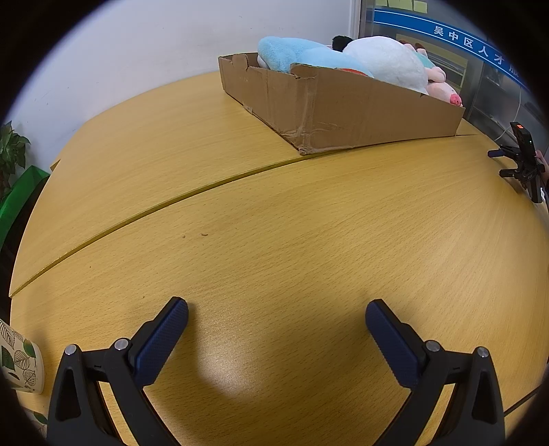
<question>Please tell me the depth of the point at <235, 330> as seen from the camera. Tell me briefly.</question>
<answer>I'd estimate 11.4 centimetres.</answer>
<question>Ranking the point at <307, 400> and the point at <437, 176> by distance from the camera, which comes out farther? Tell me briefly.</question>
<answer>Looks like the point at <437, 176>.</answer>
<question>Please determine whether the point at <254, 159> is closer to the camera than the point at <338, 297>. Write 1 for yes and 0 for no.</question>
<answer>0</answer>
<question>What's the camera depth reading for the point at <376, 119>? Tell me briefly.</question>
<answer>That's 19.3 centimetres.</answer>
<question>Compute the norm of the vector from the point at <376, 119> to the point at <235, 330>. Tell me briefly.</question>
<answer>roughly 24.8 centimetres</answer>
